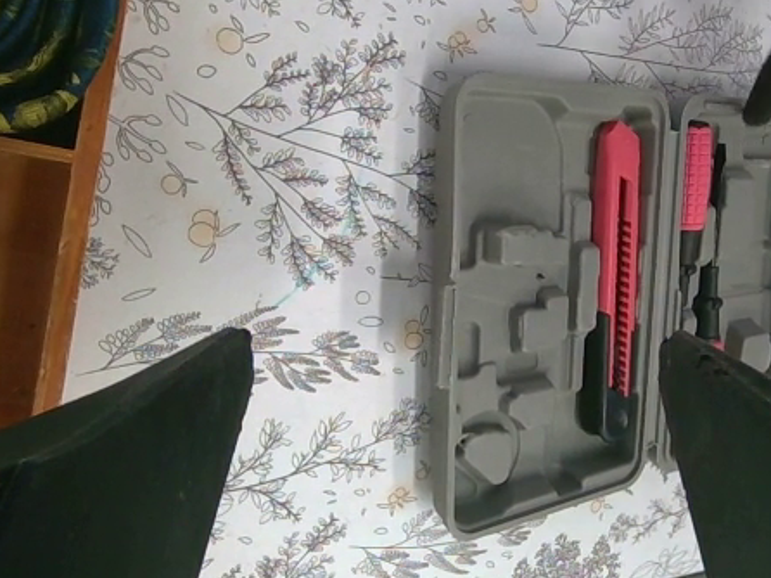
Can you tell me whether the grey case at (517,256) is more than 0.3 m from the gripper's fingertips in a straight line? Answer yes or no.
no
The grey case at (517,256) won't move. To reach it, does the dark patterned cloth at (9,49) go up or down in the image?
down
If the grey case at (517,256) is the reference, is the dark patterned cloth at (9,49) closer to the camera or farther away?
closer
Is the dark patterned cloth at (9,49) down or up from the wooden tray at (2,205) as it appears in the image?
up
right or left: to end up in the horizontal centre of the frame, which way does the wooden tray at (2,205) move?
right
